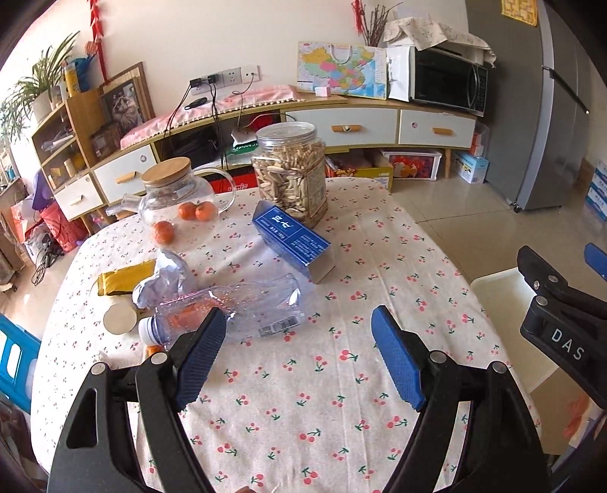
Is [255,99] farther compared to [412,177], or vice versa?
[412,177]

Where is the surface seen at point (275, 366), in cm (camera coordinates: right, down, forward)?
(-2.3, 11.7, 21.5)

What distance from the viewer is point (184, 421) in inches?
6.61

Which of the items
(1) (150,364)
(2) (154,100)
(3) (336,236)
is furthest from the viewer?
(2) (154,100)

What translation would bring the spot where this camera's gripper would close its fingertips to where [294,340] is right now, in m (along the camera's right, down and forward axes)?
(-0.005, 0.059, 0.103)

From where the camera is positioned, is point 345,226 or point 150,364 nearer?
point 150,364

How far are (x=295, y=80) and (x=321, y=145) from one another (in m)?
0.878

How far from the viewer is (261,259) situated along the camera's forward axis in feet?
1.063

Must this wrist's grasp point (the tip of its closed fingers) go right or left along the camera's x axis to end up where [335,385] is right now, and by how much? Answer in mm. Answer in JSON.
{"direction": "right", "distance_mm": 35}

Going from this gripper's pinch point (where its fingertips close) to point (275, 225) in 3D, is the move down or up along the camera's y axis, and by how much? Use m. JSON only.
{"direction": "up", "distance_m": 0.067}

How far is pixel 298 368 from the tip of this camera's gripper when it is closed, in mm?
115

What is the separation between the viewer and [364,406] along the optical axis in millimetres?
175

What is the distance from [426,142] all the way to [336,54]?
1.941 ft

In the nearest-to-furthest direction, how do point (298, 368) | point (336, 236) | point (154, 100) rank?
1. point (298, 368)
2. point (336, 236)
3. point (154, 100)

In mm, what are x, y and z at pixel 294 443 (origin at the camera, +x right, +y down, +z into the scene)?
(-4, 172, 156)

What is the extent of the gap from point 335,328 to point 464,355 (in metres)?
0.156

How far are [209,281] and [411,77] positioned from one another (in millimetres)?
988

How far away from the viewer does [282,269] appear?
0.308 meters

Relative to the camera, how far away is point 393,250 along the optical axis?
1.024 ft

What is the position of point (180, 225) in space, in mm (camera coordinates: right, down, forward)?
(-220, -47, 394)

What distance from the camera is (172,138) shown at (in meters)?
0.808

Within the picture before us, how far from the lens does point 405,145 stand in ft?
2.979

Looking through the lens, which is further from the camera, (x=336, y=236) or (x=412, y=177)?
(x=412, y=177)

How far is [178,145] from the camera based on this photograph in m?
0.841

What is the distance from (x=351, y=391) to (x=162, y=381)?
183 millimetres

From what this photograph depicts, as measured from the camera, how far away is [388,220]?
36.3 cm

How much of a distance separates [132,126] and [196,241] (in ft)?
3.511
